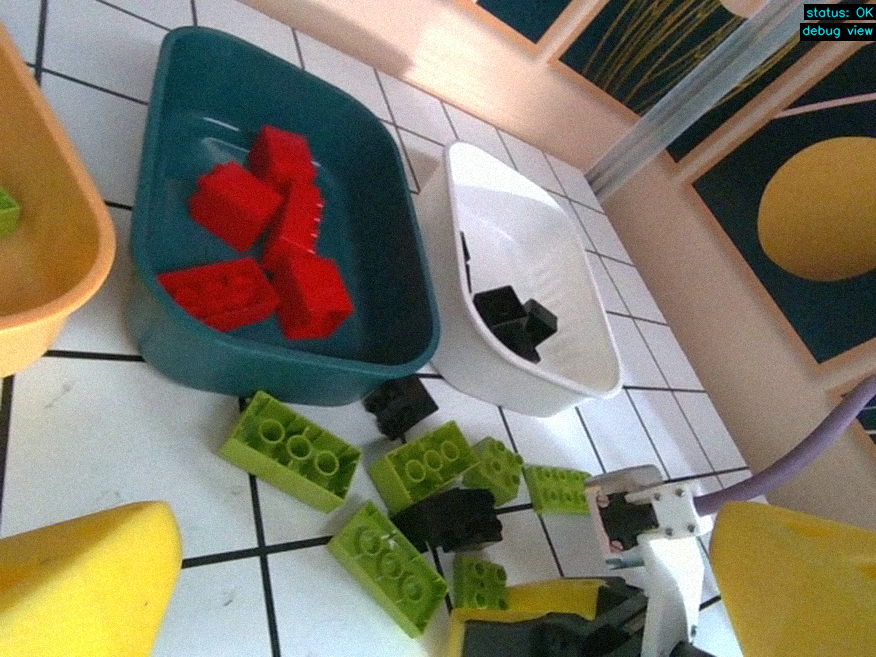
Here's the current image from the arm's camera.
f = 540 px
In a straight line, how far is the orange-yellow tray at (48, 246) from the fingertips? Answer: 246 mm
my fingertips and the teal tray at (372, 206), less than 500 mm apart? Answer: Yes
